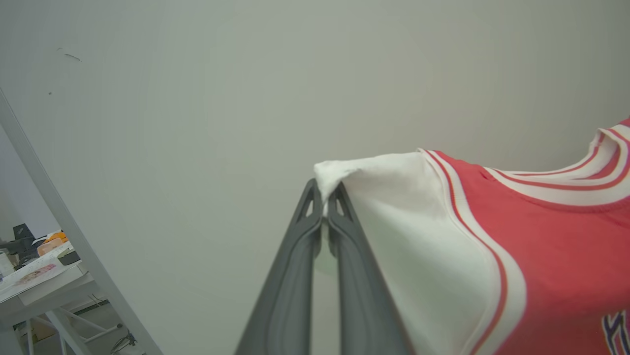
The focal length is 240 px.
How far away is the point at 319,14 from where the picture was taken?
32.6 cm

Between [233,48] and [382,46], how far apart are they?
212 millimetres

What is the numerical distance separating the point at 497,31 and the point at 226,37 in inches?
16.05

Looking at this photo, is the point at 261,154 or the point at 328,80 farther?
the point at 261,154

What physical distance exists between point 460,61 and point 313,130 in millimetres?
248

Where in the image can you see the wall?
(197, 98)

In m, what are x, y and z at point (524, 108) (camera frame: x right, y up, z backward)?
(0.349, 0.103, -0.387)

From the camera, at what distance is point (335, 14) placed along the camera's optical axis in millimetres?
328

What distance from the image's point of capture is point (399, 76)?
35.7cm

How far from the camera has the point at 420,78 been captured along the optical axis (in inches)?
14.23

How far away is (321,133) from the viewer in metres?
0.369

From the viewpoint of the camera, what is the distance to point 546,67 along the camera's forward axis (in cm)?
37.3

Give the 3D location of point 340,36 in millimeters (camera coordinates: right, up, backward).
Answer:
(37, 188, -335)

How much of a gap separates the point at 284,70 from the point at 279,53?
24 mm

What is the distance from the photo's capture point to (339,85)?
35.1 cm

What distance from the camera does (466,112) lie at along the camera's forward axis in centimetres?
38.2
